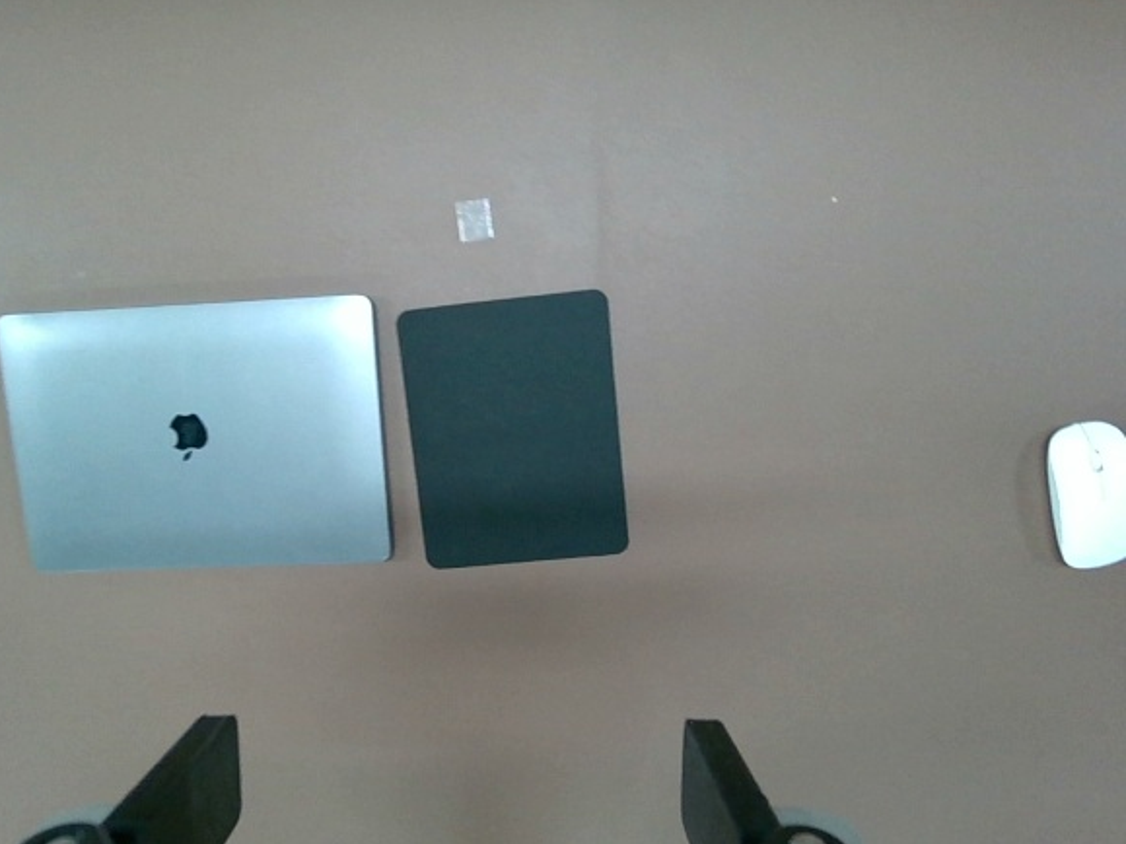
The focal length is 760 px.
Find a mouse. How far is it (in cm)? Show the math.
Location: (1084, 452)
Opposite edges: (1087, 422), (1087, 568)
Size in pixels = 568 - 422 = 146 px
Actual size ≈ 11.1 cm
Distance from the camera = focal length * actual size / size in pixels = 760 * 11.1 / 146 = 57.8 cm
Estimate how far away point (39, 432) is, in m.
0.602
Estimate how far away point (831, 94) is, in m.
0.538
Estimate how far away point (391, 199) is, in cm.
56.8
